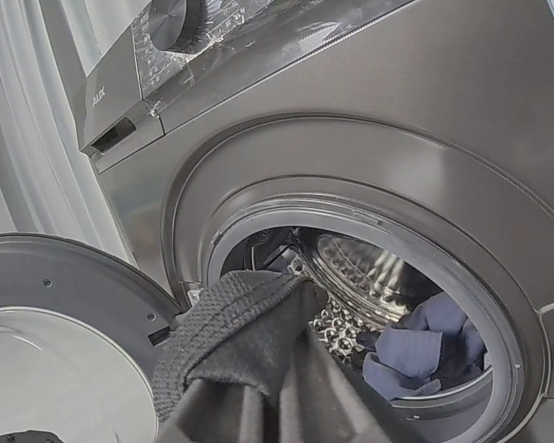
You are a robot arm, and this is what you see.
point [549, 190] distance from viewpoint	154 millimeters
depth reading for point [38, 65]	1333 millimeters
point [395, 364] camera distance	433 millimeters
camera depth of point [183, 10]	210 millimeters
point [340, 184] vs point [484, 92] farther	point [340, 184]
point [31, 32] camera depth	1258 millimeters
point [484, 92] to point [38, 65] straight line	1876 millimeters
